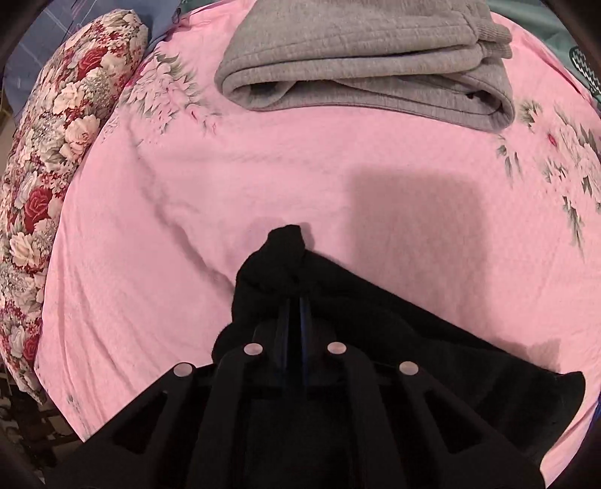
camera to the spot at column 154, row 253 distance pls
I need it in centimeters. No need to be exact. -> 16 cm
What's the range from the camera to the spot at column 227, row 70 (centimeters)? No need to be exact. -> 12 cm
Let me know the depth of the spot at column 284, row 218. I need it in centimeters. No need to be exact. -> 15 cm
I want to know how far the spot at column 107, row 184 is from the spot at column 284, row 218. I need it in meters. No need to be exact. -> 0.25 m
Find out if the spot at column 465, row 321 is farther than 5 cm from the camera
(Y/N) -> Y
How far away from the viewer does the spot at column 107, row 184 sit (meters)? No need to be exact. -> 0.21 m
